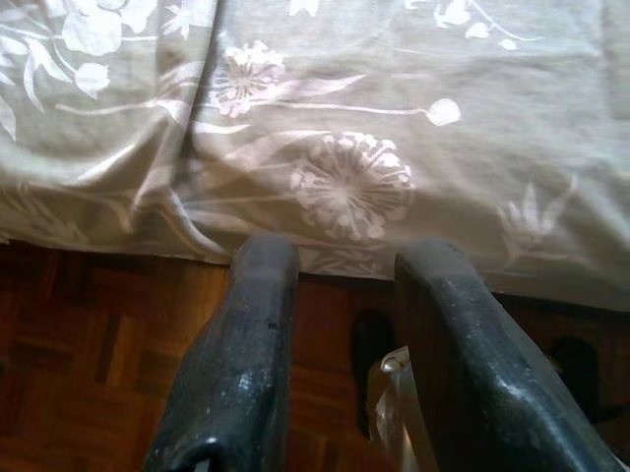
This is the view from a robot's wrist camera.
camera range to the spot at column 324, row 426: 695 mm
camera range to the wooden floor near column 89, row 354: 782 mm
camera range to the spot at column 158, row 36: 305 mm
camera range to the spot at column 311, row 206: 295 mm
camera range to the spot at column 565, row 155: 265 mm
